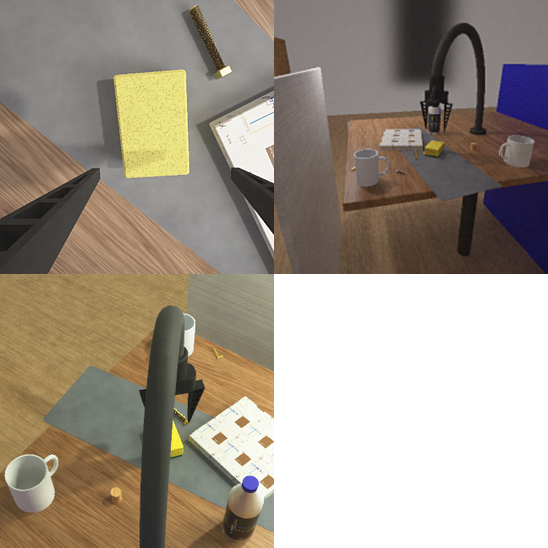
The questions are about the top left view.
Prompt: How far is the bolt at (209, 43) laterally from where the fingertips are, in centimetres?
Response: About 4.3 cm to the right, I think.

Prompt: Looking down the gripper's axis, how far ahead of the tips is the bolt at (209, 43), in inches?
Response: Roughly 3.4 in.

